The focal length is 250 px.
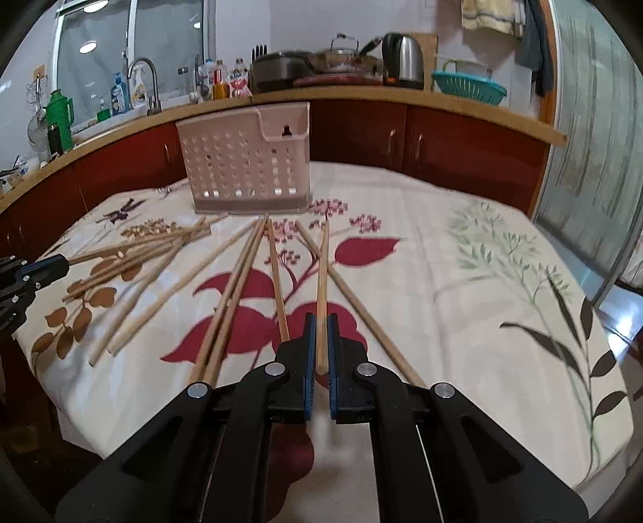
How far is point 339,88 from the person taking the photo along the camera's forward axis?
622 mm

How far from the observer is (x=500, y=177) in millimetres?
465

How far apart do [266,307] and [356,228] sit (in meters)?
0.155

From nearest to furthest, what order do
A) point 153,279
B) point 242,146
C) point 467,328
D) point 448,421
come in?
1. point 448,421
2. point 467,328
3. point 153,279
4. point 242,146

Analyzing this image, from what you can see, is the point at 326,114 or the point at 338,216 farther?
the point at 326,114

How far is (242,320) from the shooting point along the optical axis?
19.0 centimetres

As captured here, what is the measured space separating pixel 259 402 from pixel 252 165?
29.1cm

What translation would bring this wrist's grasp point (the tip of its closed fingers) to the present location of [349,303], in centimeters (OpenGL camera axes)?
(2.2, 0.0, -7.4)

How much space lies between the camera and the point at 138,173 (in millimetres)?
675

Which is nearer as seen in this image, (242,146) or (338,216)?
(242,146)

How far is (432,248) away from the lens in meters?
0.265

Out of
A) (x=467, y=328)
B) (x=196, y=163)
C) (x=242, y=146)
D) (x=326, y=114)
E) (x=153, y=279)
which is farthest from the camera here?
(x=326, y=114)

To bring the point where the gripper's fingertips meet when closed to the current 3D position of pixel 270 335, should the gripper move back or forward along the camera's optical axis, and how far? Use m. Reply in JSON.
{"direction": "forward", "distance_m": 0.050}

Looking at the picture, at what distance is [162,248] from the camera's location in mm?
276

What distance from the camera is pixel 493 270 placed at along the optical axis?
0.758 feet

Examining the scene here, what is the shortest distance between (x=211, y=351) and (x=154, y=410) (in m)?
0.068

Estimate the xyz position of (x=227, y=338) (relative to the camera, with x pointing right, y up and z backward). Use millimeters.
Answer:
(-73, -61, -176)

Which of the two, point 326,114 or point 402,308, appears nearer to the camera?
point 402,308

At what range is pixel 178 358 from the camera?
0.157m

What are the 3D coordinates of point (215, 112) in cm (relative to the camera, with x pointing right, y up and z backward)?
(-42.9, 59.3, -80.4)

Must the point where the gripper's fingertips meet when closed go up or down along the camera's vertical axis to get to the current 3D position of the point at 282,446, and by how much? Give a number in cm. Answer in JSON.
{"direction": "down", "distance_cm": 7.4}

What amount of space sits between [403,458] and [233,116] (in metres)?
0.329

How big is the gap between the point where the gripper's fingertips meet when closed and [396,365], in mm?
68

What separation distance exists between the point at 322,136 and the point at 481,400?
82.8 centimetres

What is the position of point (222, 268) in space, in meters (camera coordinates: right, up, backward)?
(-0.104, -0.009, -0.244)

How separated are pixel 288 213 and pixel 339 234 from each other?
8.8 cm

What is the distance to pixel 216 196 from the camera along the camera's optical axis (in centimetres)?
32.8
